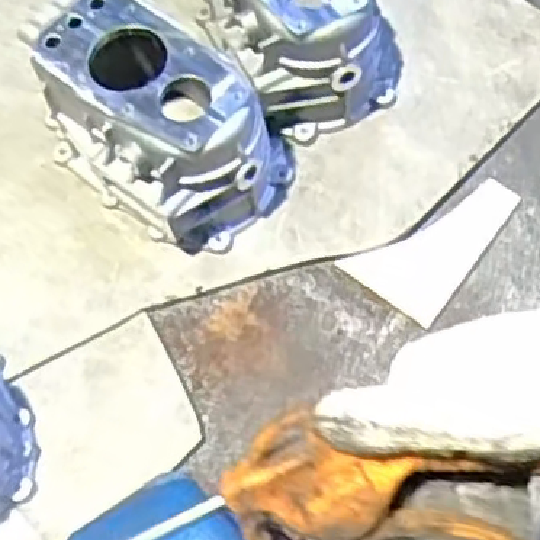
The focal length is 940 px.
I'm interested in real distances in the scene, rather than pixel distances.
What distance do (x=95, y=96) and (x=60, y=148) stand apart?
0.152 m

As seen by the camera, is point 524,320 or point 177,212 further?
point 177,212

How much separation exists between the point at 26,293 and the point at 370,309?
1.169 ft

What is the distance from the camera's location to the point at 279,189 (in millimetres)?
1022

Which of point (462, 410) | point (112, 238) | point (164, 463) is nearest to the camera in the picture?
point (462, 410)

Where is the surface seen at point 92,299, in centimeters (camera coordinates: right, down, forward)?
(-18.2, 3.0, 98.7)

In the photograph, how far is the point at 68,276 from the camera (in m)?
0.998

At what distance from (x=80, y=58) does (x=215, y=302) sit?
277mm

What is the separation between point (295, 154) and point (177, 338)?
0.796 feet

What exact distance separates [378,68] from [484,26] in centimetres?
14.7

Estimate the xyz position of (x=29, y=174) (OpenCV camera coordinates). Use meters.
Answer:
(-0.265, -0.106, 1.065)

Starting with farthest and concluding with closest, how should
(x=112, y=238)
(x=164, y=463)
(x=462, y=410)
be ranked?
(x=112, y=238), (x=164, y=463), (x=462, y=410)

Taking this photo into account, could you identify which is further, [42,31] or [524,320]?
[42,31]

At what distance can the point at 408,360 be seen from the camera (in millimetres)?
361

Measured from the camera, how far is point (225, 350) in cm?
95.5

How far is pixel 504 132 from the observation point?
1.025 m

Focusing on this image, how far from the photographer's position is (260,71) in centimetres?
97.6

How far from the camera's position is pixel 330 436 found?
0.344 meters

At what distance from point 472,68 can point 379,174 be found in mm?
181

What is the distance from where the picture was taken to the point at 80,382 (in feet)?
3.148

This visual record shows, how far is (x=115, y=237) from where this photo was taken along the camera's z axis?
3.353 feet

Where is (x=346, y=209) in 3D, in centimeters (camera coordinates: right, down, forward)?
(8.2, -6.5, 100.5)

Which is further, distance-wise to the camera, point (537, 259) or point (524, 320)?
point (537, 259)
